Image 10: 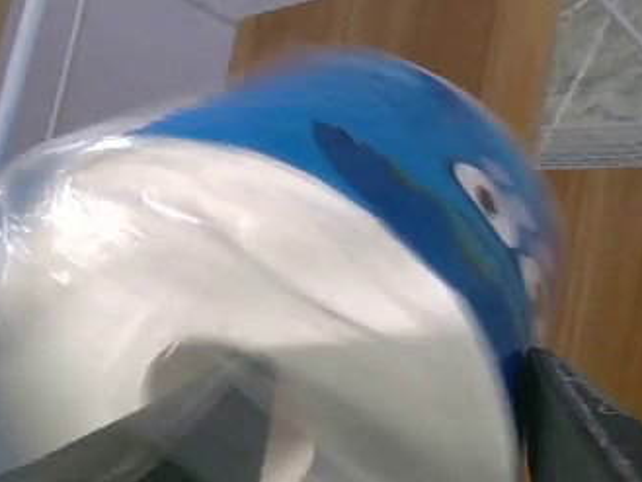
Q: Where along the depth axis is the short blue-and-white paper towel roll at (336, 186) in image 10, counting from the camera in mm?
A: 125 millimetres
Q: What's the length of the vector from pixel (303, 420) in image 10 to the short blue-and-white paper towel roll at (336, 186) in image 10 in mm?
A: 39 millimetres
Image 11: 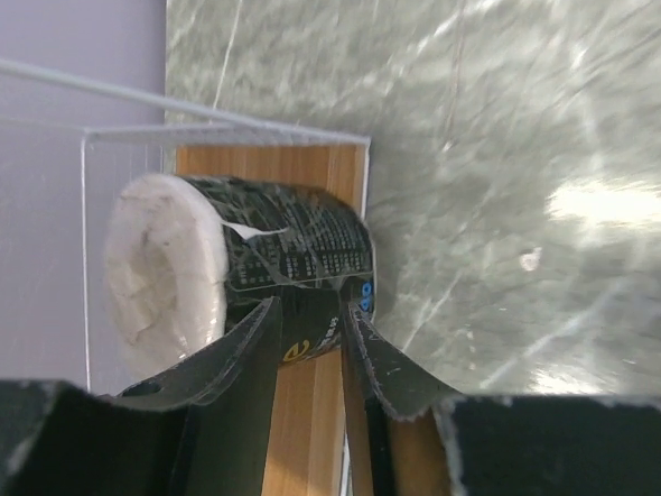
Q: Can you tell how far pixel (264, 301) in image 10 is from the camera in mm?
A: 132 millimetres
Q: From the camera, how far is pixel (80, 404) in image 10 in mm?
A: 132 millimetres
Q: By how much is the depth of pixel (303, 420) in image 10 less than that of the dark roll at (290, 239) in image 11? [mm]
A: 61 millimetres
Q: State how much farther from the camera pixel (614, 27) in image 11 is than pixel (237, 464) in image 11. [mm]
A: 93 millimetres
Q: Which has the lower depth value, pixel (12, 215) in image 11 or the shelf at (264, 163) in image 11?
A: The shelf at (264, 163) in image 11
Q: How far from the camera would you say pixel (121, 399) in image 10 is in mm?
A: 130 millimetres
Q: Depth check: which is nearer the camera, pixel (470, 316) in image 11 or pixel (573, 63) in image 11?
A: Pixel (573, 63) in image 11
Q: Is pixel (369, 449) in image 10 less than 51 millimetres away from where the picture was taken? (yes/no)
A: No
